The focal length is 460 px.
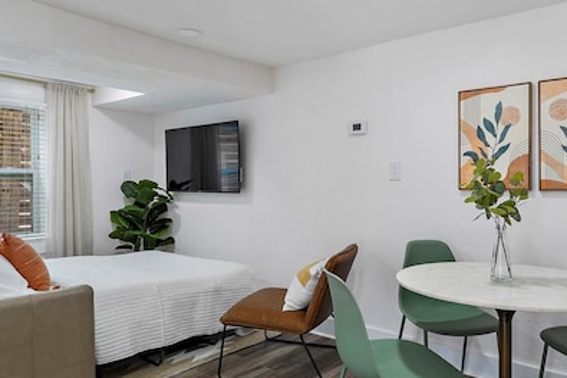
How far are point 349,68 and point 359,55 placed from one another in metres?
0.13

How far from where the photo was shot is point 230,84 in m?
3.85

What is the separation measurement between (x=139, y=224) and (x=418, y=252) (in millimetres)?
3223

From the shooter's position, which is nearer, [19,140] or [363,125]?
[363,125]

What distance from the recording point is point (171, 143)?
508 cm

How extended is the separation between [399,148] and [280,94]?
1315 mm

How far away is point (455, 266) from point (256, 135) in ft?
7.92

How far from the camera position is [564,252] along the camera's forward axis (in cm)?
256

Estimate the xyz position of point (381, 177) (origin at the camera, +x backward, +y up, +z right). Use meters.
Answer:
(-3.39, 0.09, 0.74)

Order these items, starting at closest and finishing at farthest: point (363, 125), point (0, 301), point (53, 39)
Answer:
point (0, 301)
point (53, 39)
point (363, 125)

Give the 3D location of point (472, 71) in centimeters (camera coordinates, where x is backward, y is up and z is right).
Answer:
(-293, 78, 125)

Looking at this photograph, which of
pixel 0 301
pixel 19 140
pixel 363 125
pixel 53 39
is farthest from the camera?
pixel 19 140

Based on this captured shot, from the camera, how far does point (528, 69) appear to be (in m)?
2.70

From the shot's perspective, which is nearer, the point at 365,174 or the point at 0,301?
the point at 0,301

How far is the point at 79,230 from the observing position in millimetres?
4788

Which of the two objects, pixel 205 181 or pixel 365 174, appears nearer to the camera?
pixel 365 174

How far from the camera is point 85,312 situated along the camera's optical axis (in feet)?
8.39

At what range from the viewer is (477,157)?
9.44ft

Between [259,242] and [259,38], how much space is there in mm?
1876

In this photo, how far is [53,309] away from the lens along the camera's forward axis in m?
2.43

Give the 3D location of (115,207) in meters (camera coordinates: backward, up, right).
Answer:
(-5.19, -0.20, -1.82)

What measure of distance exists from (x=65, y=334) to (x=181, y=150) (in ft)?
8.98

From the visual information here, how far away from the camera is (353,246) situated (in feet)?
9.50
